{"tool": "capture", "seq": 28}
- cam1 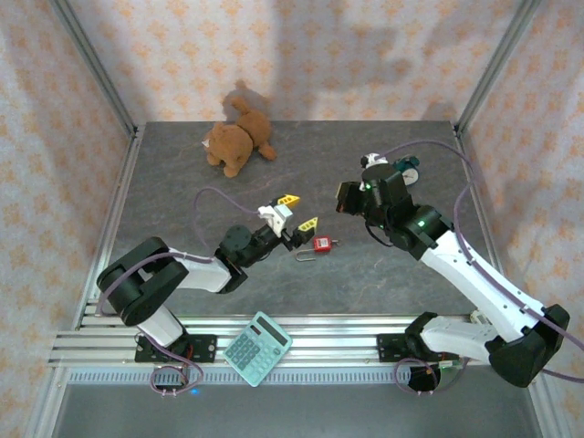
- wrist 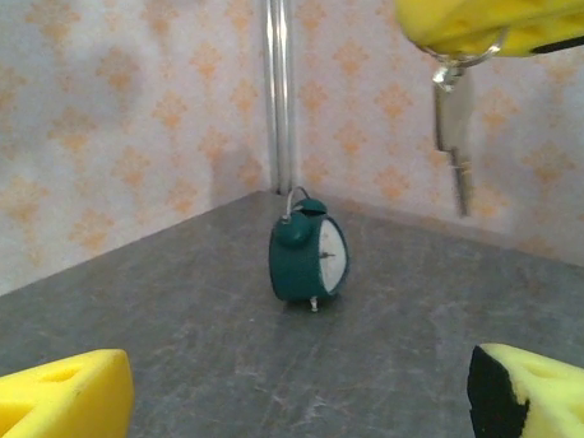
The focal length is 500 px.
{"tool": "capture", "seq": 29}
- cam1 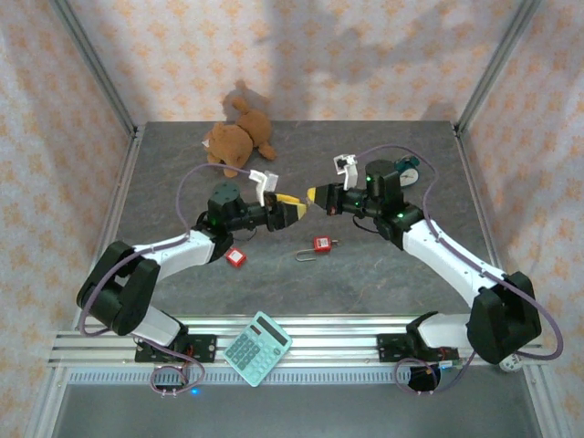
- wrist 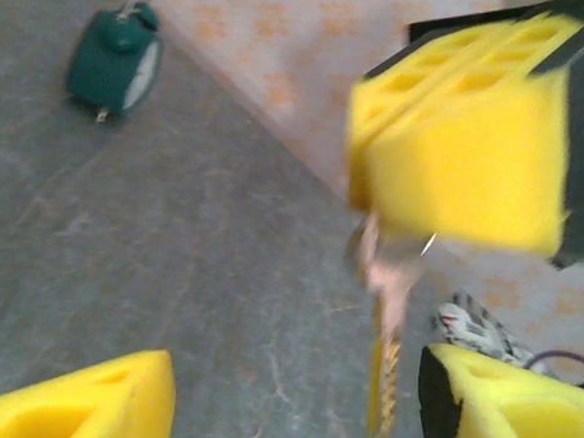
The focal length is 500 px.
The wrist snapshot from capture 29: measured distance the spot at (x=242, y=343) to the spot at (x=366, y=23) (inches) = 17.6
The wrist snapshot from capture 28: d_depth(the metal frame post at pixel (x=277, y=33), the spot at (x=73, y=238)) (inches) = 6.8
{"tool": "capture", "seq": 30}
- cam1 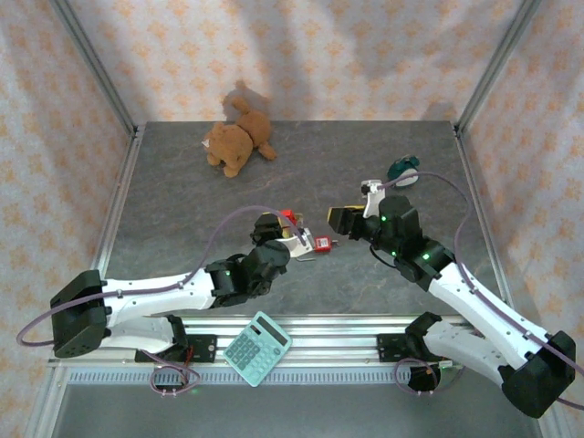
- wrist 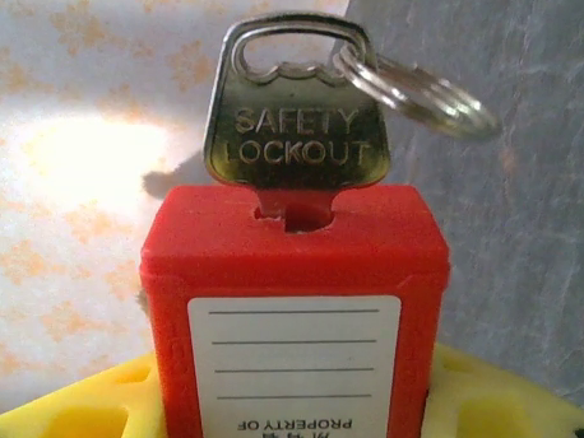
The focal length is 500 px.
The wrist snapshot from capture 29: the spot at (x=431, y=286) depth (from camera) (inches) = 26.3
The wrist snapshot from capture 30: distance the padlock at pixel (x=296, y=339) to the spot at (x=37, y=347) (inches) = 27.0
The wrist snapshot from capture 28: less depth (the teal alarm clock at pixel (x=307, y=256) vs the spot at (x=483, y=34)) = spot at (x=483, y=34)
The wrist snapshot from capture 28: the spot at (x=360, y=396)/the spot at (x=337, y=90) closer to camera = spot at (x=360, y=396)
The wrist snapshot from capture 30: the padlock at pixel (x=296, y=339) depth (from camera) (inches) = 2.6
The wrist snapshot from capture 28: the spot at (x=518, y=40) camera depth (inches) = 5.3
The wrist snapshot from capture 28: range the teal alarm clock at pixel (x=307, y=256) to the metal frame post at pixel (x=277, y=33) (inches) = 17.6
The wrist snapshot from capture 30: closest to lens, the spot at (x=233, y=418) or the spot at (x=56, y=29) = spot at (x=233, y=418)
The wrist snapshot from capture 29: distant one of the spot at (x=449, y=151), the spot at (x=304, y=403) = spot at (x=304, y=403)
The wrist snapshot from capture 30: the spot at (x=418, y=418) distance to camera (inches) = 2.6
